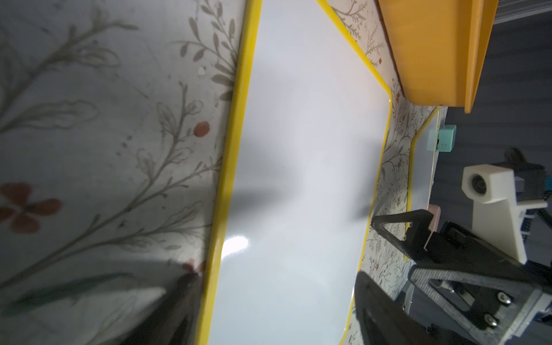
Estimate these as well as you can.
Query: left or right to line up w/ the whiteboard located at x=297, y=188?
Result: Right.
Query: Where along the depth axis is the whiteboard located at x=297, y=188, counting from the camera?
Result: 5.5 inches.
